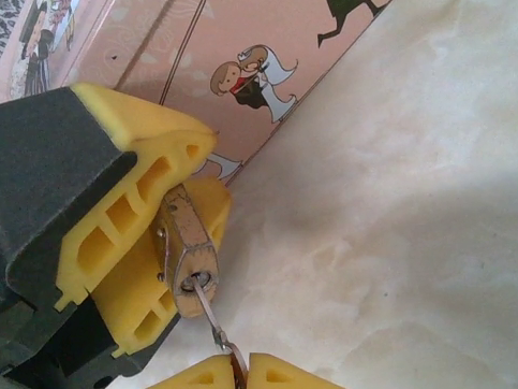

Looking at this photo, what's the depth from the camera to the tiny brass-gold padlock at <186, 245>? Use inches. 4.1 inches.
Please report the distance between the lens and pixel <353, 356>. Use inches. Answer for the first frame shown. 5.1 inches.
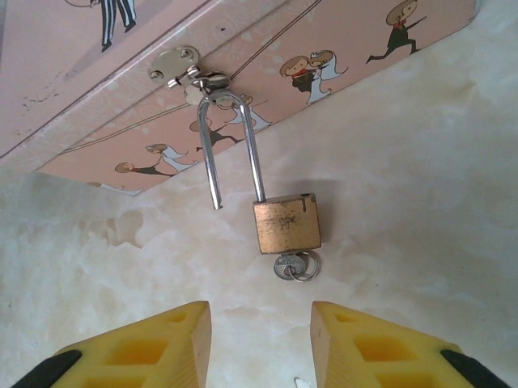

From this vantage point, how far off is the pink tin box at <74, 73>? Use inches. 5.6 inches.
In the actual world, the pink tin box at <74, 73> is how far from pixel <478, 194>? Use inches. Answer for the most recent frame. 7.2 inches.
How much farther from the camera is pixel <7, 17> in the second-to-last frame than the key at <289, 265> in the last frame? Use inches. 18.1 inches.
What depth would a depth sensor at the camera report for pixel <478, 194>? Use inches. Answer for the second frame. 5.1 inches.
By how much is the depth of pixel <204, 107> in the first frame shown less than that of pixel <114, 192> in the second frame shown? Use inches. 3.2 inches.
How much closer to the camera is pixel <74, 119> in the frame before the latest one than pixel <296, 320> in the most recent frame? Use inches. 1.9 inches.
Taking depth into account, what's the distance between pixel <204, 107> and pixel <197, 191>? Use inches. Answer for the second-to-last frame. 1.7 inches.
